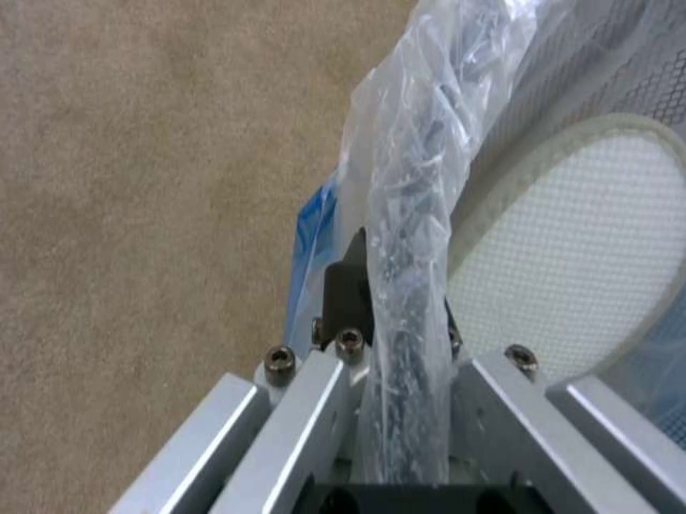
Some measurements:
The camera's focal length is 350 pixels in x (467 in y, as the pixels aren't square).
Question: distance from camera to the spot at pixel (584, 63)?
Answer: 6.0 inches

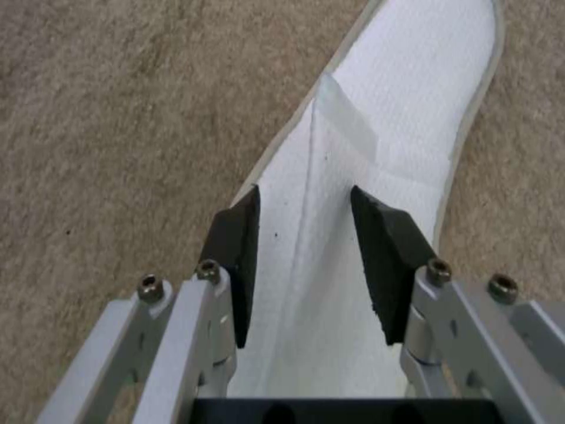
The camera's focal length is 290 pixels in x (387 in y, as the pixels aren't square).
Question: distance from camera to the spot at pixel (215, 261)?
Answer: 3.4 inches

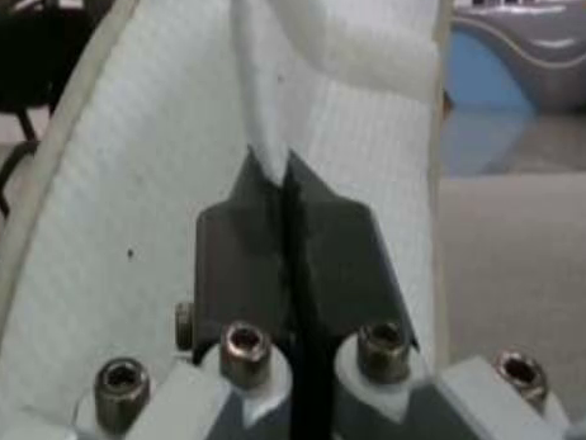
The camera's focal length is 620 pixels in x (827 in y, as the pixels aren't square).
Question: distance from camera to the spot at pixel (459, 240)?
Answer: 89.1 inches

